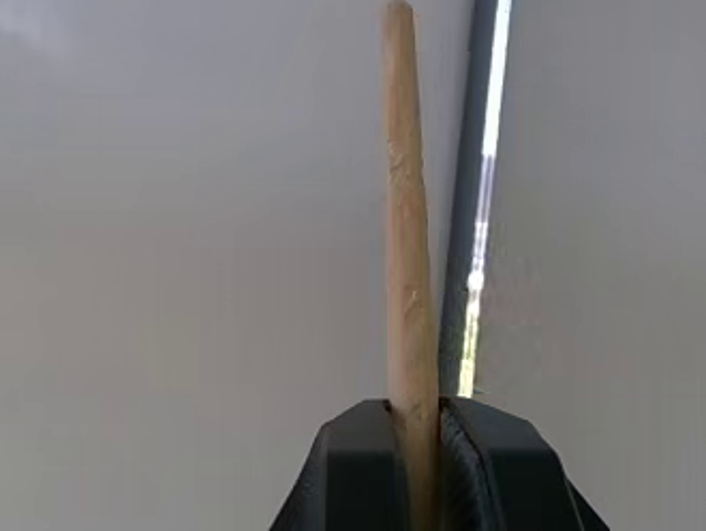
(1) please estimate depth for the point at (463, 24)
A rough figure will do.
Solution: 25 inches
(2) Of the point at (401, 215) and the point at (403, 495), which lies nearer to the camera?
Solution: The point at (403, 495)
(3) Find the distance between the point at (473, 497) and the camera. A rough figure will do.
Solution: 3 inches
(4) Need depth of the point at (422, 311) from the camera. A rough figure will do.
Solution: 4 inches
